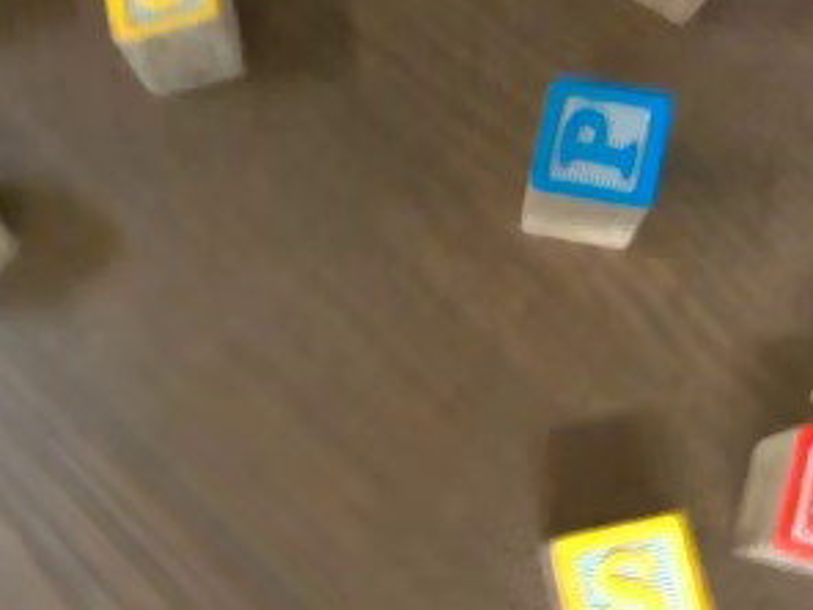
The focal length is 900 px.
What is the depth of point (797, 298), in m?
0.24
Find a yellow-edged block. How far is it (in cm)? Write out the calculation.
Position in the image: (627, 570)
Endpoints: (558, 608), (703, 578)
Size in the image = √((703 - 558)² + (608 - 578)²) = 148 px
True size ≈ 3.3 cm
Distance = focal length · true size / size in the image = 900 · 3.3 / 148 = 20.1 cm
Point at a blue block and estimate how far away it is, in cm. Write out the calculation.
Position in the image: (608, 122)
Endpoints: (542, 130), (663, 153)
Size in the image = √((663 - 542)² + (153 - 130)²) = 123 px
True size ≈ 3.0 cm
Distance = focal length · true size / size in the image = 900 · 3.0 / 123 = 22.0 cm
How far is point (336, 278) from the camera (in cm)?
25.4
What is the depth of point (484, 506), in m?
0.24
